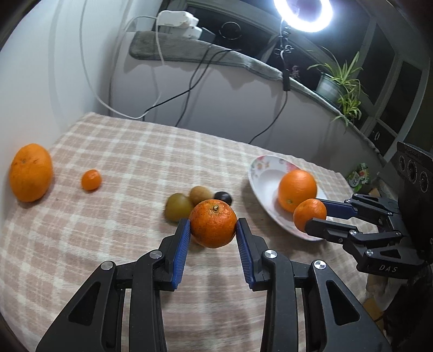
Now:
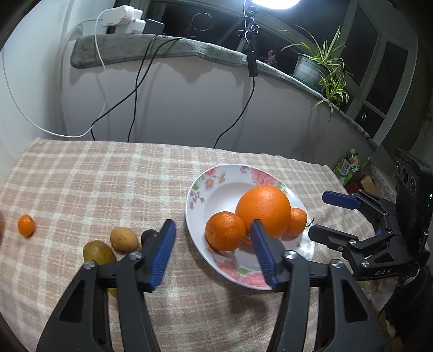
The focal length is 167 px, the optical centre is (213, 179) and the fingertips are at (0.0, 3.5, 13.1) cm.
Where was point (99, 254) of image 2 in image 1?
[185, 203]
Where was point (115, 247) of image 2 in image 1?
[196, 200]
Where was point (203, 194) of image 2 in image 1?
[257, 172]
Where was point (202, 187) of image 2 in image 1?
[256, 168]
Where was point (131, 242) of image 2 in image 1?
[210, 196]
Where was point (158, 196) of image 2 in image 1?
[219, 172]
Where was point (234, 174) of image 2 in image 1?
[275, 163]
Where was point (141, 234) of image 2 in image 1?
[214, 194]
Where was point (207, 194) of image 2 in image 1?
[259, 173]
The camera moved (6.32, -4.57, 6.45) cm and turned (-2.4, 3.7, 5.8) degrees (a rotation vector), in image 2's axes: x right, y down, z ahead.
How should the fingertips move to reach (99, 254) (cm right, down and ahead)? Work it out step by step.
Match in image 1: (185, 203)
Lens distortion: too large to triangulate
Depth ≈ 11.1 cm
Right of the camera ≈ -10.1 cm
Down from the camera ≈ 6.6 cm
From the fingertips = (right, down, depth) − fingertips = (-10.1, 6.6, 11.1) − (0.0, 3.5, 13.1) = (-10.1, 3.1, -2.0) cm
Between the fingers? no
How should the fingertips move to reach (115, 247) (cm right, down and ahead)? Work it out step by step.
Match in image 1: (196, 200)
Lens distortion: too large to triangulate
Depth ≈ 13.1 cm
Right of the camera ≈ -9.4 cm
Down from the camera ≈ 6.5 cm
From the fingertips = (right, down, depth) − fingertips = (-9.4, 6.5, 13.1) − (0.0, 3.5, 13.1) = (-9.4, 3.0, 0.0) cm
Between the fingers? no
